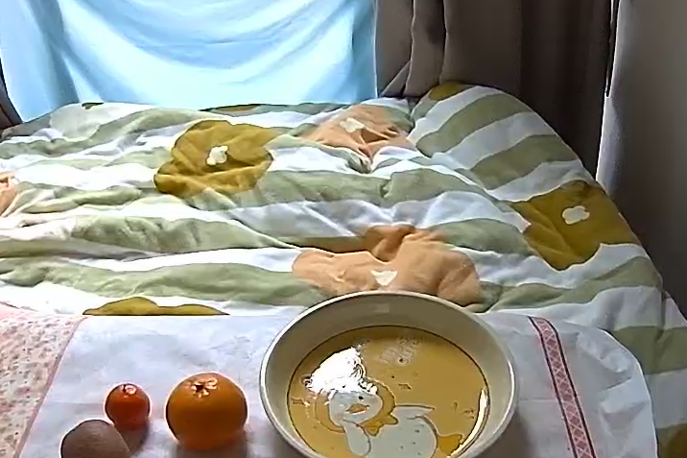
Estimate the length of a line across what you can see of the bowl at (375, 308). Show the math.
True span ~ 19.8 cm
Opposite edges: (260, 386), (515, 386)
Span in the image = 515 - 260 = 255 px
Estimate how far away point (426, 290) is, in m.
0.849
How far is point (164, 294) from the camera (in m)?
0.883
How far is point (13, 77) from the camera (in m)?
1.538
